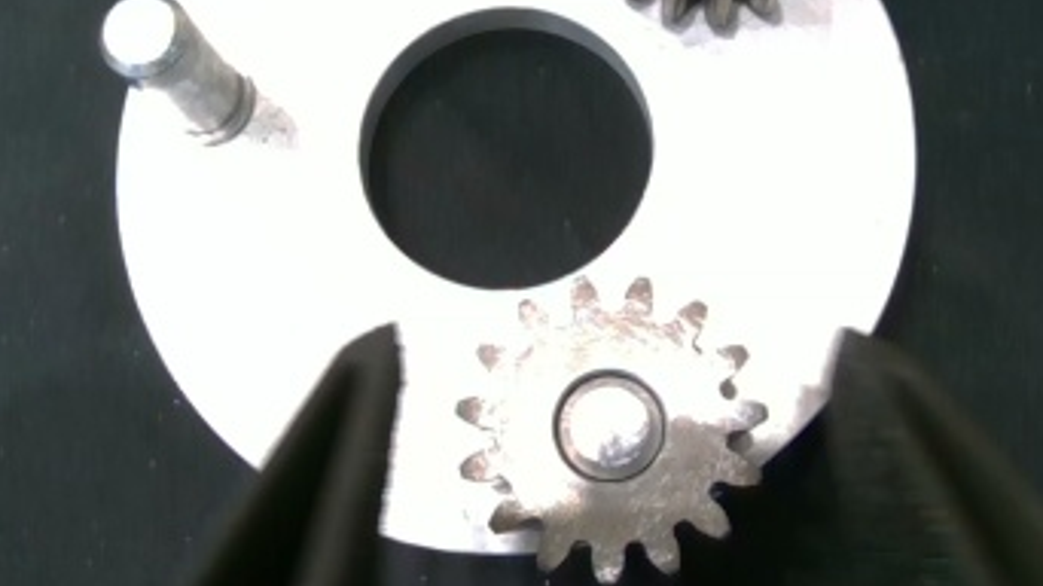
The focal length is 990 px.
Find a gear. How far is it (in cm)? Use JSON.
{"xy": [611, 416], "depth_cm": 13.7}
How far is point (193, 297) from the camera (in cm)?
17.1
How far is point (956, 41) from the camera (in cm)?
17.8
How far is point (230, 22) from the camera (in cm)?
17.8
